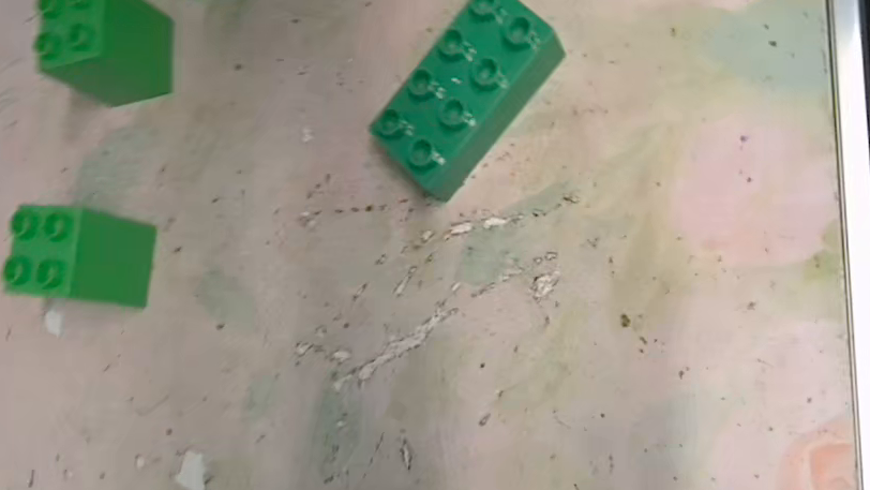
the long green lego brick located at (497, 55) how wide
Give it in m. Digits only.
0.03

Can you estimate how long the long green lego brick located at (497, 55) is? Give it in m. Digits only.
0.06

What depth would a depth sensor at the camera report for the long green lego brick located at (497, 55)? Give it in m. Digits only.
0.23

